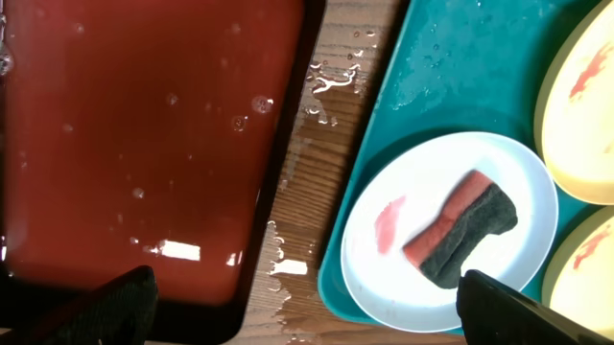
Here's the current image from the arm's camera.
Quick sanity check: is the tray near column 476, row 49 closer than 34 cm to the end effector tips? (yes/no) Yes
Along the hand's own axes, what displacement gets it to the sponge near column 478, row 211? Right: 13.2 cm; down: 6.0 cm; forward: 13.2 cm
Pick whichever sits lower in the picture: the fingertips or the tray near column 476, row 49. The fingertips
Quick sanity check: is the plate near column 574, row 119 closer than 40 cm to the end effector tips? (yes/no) Yes
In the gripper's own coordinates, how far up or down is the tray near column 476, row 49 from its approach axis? Up: 5.4 cm
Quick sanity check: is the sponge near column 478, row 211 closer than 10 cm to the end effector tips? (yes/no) No
